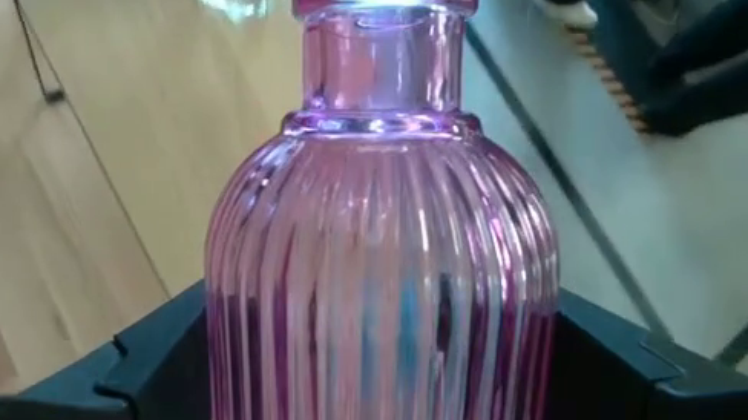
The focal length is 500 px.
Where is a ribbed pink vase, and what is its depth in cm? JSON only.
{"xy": [382, 273], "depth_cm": 6.3}
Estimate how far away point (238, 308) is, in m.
0.071
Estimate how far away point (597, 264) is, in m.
1.767
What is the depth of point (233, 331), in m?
0.072
